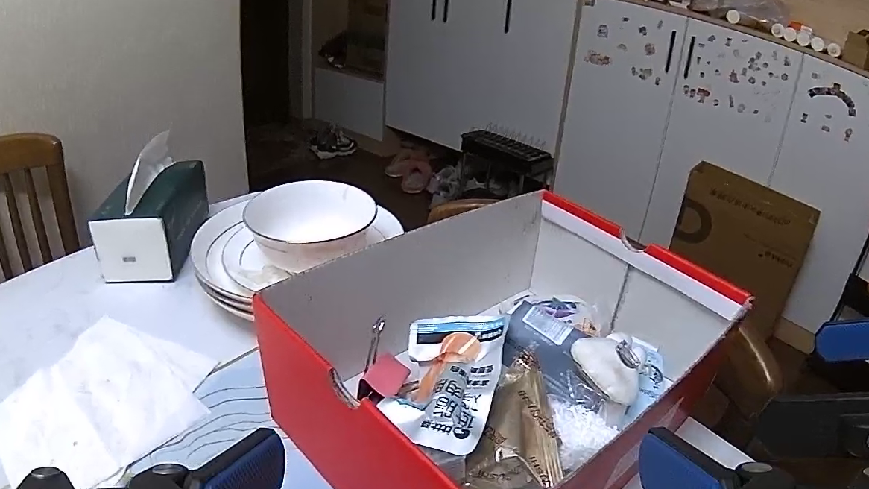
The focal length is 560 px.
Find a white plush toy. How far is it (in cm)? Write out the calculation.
Pixel: (607, 369)
Opposite edges: (587, 338), (637, 384)
Apparent size = √((637 − 587)² + (384 − 338)²) = 68 px
Physical size ≈ 4.6 cm
Distance from the camera = focal length × physical size / apparent size = 560 × 4.6 / 68 = 37.9 cm
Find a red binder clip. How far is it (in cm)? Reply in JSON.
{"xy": [384, 377], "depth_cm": 38.2}
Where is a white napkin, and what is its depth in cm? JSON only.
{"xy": [95, 399], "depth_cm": 36.9}
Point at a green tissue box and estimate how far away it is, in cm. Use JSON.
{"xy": [147, 220], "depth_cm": 47.0}
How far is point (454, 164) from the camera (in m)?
2.597
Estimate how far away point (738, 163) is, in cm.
167.3
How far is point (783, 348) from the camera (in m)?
1.759
